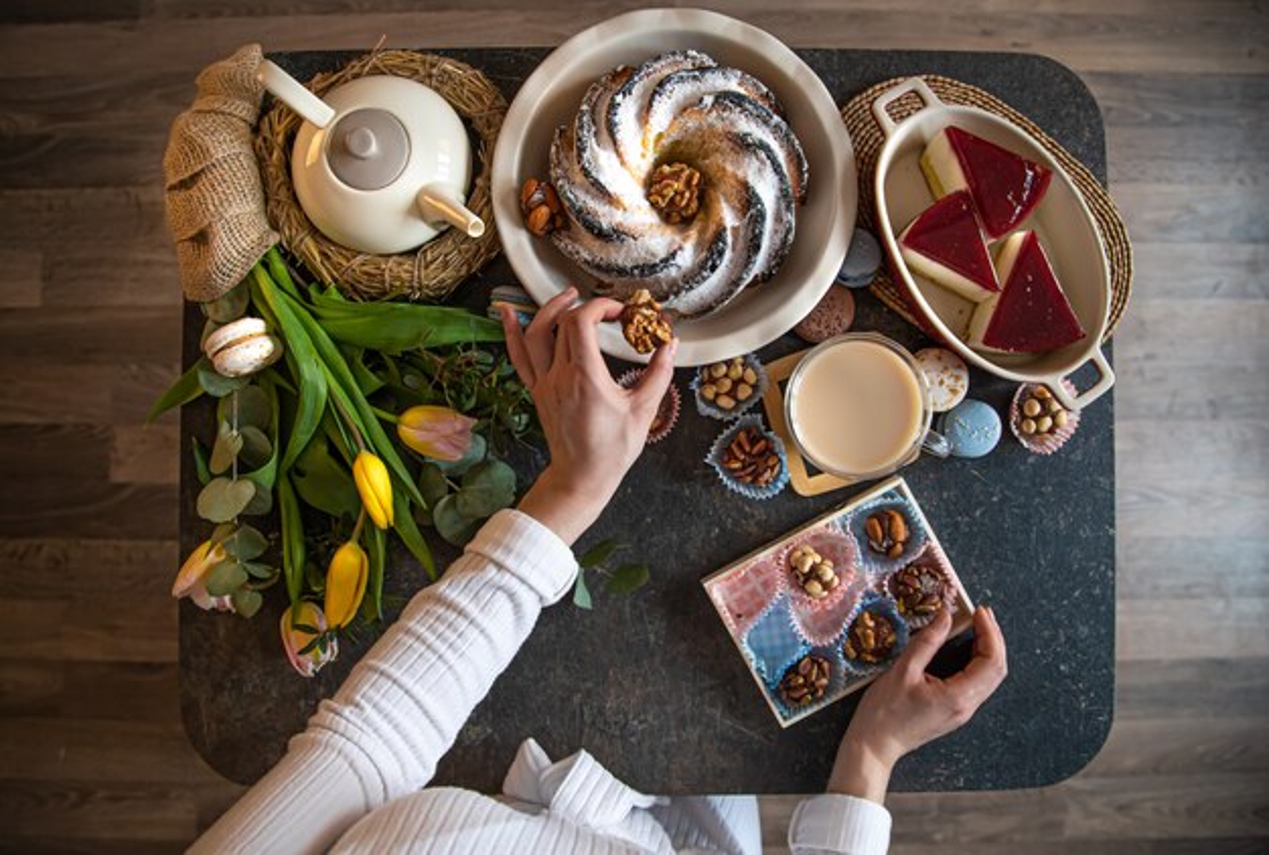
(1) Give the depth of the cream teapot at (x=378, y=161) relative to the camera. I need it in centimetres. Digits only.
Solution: 99
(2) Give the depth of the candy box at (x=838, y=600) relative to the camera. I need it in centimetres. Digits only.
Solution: 113
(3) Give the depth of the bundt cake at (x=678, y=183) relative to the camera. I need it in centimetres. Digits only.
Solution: 100
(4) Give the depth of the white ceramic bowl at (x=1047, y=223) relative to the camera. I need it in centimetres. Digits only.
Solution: 111
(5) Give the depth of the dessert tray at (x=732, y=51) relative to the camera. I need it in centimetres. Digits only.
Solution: 105
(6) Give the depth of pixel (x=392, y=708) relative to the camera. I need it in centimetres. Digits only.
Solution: 91
